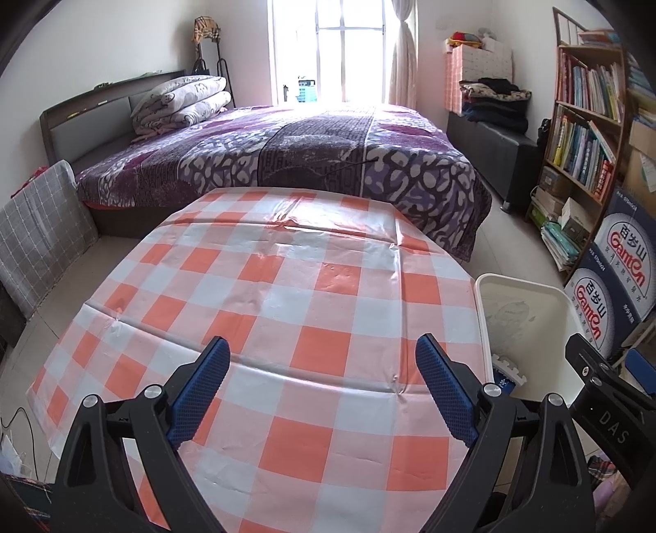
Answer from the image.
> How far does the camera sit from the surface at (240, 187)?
About 0.618 meters.
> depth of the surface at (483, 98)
About 1.132 meters.
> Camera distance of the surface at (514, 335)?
About 0.382 meters.
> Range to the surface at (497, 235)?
About 0.877 meters.
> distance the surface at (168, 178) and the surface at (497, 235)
About 1.249 meters.
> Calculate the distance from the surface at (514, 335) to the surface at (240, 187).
About 0.730 meters.
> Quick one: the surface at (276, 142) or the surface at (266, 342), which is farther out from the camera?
The surface at (276, 142).
